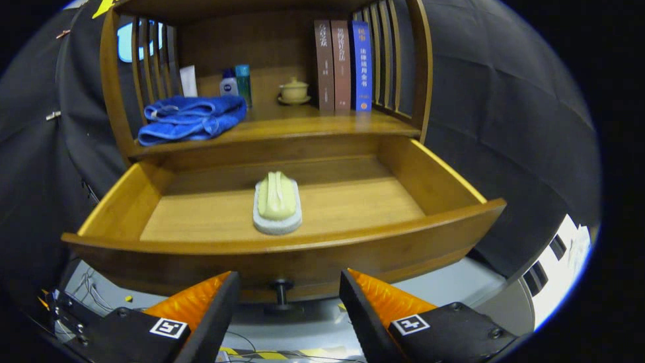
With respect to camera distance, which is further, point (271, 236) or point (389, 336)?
point (271, 236)

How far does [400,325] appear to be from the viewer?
6.3 cm

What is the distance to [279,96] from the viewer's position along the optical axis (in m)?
0.591

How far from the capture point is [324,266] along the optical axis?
158 mm

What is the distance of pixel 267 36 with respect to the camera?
47.1 centimetres

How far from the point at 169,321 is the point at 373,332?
8.7cm

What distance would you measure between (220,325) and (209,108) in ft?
1.210

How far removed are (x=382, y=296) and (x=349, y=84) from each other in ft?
1.602

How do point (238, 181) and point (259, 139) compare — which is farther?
point (238, 181)

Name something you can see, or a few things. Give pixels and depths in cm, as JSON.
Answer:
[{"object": "folded blue towel", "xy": [189, 120], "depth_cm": 30.7}, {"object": "lidded cup", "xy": [294, 91], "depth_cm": 50.3}, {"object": "pulled-out drawer", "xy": [285, 252], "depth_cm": 13.7}]

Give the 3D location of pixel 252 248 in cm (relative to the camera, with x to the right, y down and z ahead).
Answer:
(-4.5, 5.1, 13.2)

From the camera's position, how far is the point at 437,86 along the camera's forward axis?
2.590 ft

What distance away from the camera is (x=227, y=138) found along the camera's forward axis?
0.316 metres

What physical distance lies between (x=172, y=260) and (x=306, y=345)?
0.253m

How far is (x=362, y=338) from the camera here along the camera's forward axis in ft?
0.262

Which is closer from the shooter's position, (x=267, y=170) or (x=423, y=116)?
(x=423, y=116)

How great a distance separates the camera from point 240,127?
0.368m

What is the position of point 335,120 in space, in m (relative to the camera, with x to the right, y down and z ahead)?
(0.028, -0.136, 0.404)
